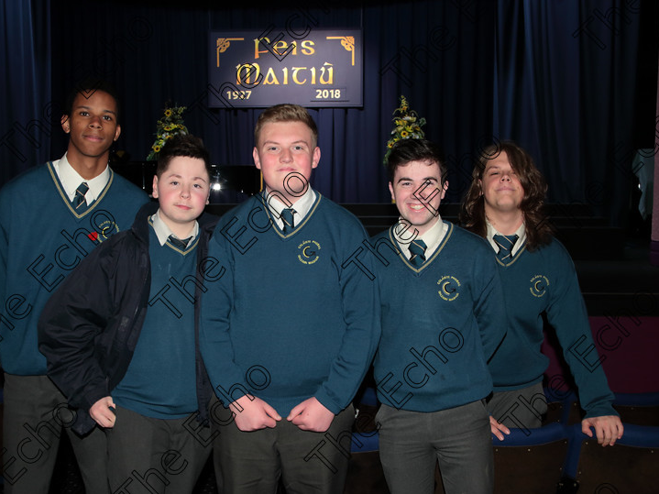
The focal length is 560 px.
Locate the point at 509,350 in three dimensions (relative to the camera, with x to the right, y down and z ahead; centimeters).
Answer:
(56, 32, 174)

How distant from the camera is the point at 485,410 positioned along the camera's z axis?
4.87 ft

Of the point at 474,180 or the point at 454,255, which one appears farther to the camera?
the point at 474,180

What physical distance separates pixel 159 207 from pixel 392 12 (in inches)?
310

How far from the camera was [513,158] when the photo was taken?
5.97ft

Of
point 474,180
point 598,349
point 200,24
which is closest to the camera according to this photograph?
point 474,180

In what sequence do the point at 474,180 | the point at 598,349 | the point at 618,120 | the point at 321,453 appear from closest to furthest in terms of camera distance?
1. the point at 321,453
2. the point at 474,180
3. the point at 598,349
4. the point at 618,120

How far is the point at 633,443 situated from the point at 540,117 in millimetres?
5832

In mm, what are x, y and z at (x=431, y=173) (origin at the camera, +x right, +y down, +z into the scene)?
(288, -208, 1582)

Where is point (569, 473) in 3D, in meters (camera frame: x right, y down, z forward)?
(0.67, 0.63, 1.57)

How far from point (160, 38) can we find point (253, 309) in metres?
8.36

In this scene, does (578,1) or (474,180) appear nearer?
(474,180)

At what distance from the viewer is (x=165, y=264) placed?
156 cm

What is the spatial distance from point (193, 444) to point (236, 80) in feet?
24.2

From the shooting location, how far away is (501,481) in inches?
61.2

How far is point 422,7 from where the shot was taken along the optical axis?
853 cm

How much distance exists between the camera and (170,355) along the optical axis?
151cm

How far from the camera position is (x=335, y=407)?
4.62 feet

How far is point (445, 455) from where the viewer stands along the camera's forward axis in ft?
4.83

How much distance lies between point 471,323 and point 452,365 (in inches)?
5.1

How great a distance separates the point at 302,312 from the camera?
57.4 inches

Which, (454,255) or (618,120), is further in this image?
(618,120)

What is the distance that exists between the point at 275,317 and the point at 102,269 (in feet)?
1.64
